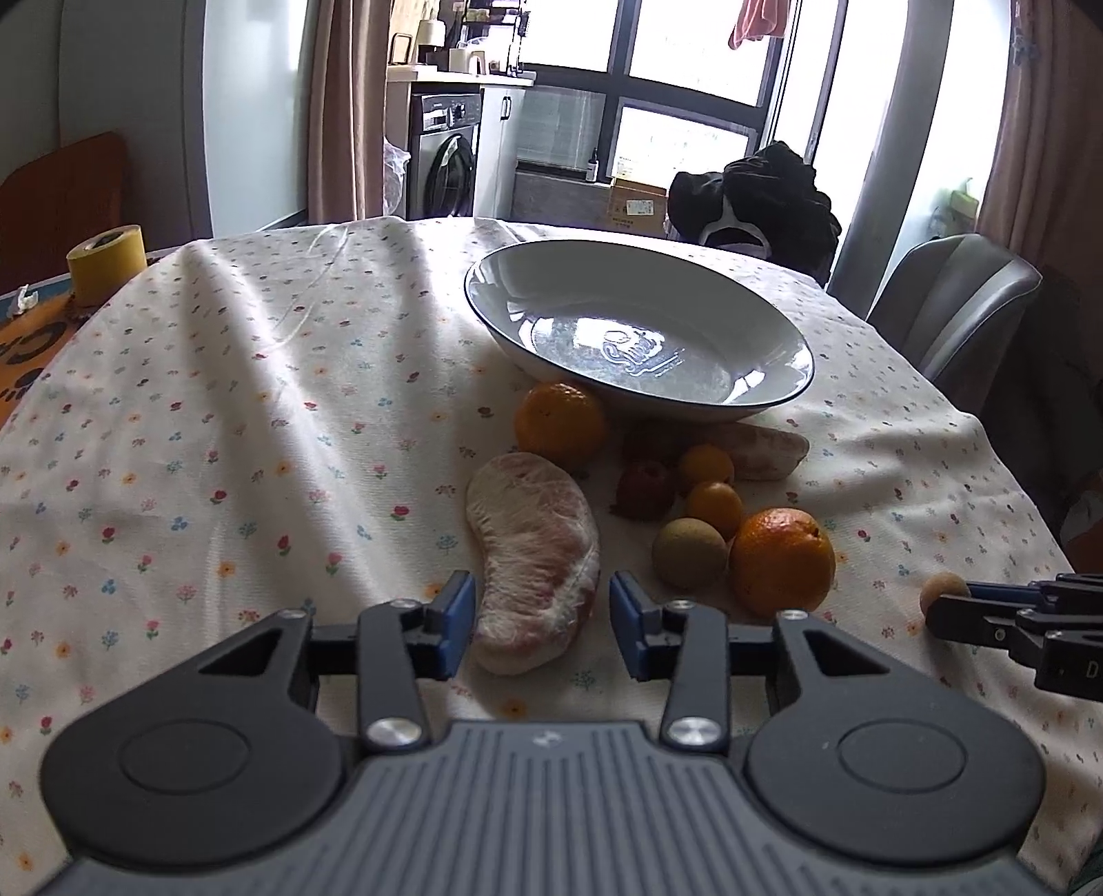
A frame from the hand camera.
The dark reddish fruit seen at 645,489 appears at a camera distance of 8.0 inches.
A gripper closing on the dark reddish fruit seen at 645,489 needs an opening of about 0.9 inches.
By my estimate, the white bowl seen at 656,331 is 12.9 inches from the camera.
